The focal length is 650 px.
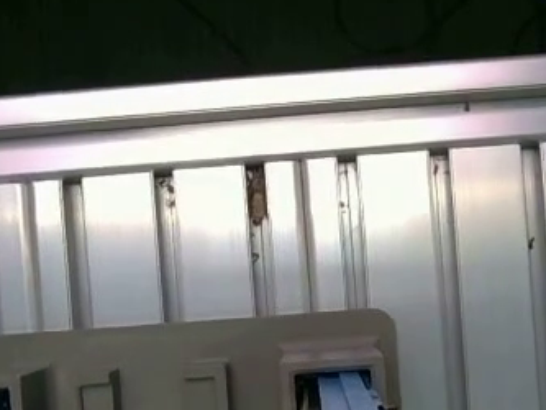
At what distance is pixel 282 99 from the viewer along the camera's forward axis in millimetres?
288

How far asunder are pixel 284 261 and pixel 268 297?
0.057ft

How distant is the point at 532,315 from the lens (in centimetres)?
27.2

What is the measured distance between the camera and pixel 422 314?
0.276 metres

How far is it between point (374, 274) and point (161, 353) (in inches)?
3.80

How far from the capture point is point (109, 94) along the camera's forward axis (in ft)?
0.965

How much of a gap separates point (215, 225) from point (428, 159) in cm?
9.7

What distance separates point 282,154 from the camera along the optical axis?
28.7 cm

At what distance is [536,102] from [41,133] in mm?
217

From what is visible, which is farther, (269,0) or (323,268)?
(269,0)

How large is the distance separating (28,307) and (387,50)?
957 mm

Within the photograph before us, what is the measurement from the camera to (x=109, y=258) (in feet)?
0.946

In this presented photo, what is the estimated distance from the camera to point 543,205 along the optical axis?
0.278m

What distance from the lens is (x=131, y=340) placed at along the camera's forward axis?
27.5 centimetres

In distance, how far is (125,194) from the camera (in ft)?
0.955

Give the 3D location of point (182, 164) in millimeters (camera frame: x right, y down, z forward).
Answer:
(-39, -17, 290)

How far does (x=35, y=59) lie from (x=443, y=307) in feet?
3.517

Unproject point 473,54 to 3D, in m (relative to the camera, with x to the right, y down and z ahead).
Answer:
(0.346, -0.257, 1.129)

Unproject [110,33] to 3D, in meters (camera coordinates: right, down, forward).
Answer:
(-0.278, -0.293, 1.181)

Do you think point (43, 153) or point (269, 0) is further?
point (269, 0)
